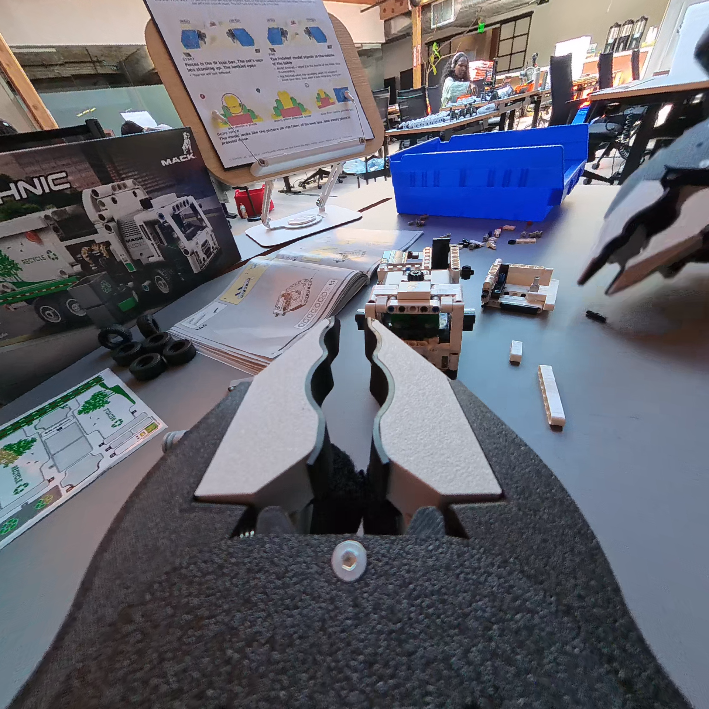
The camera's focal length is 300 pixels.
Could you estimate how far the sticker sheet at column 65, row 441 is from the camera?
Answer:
248 millimeters
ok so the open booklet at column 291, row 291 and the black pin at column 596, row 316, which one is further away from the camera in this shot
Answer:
the open booklet
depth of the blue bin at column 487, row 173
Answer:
466 millimeters
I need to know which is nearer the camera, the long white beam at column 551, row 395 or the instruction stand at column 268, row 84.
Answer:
the long white beam
